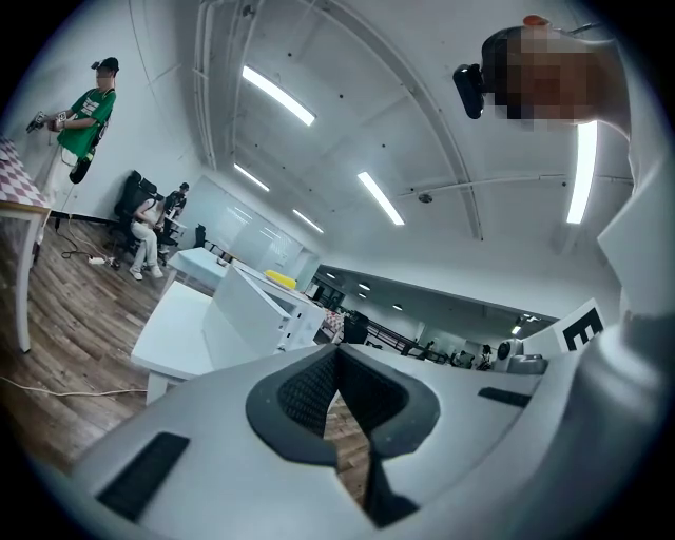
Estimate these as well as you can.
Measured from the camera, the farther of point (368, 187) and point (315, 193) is point (315, 193).
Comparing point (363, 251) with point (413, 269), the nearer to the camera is point (413, 269).
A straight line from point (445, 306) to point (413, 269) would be 9 feet long.
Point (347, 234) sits 19 feet from the camera.
